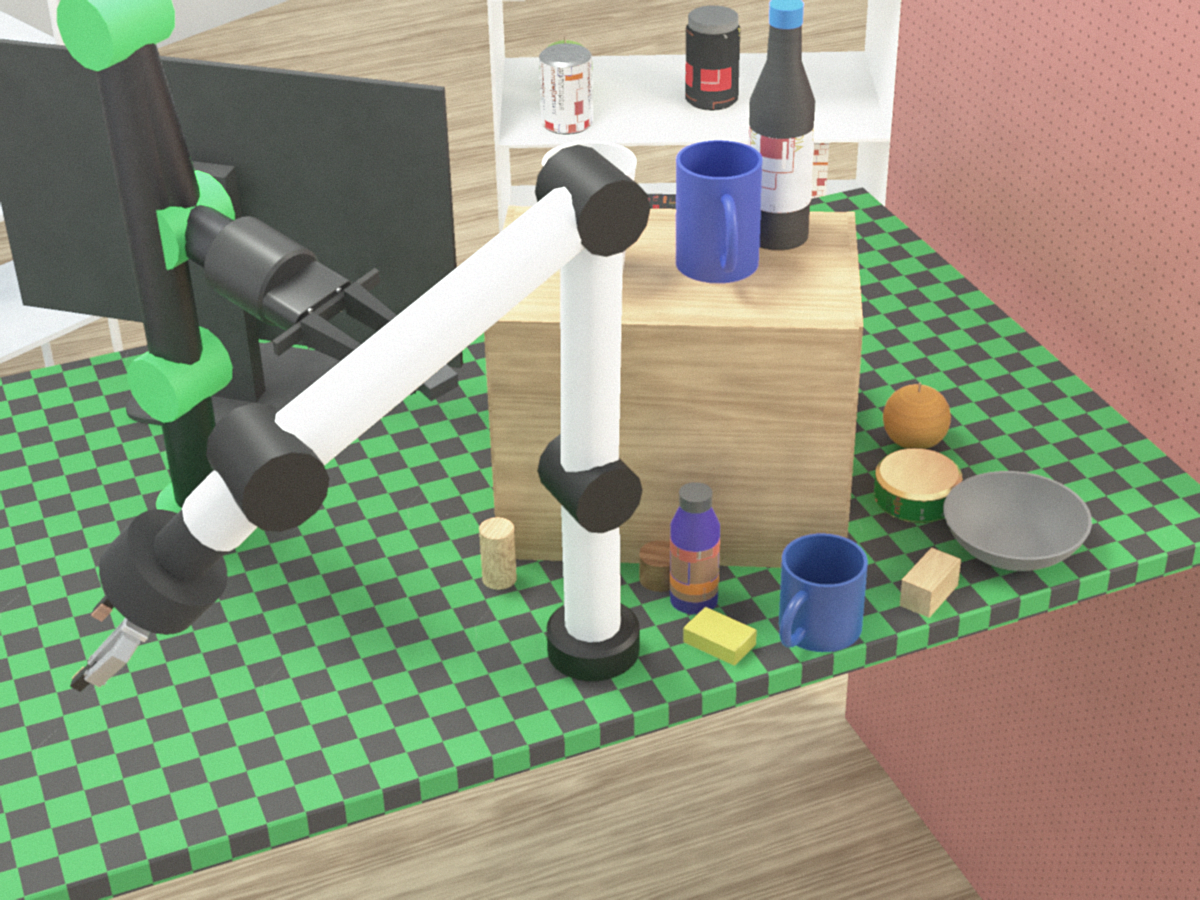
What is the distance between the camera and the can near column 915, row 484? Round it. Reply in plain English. It's about 6 ft away.
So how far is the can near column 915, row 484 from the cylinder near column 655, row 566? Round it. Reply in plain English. Close to 1 ft.
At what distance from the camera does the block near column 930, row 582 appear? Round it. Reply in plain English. 6 ft.
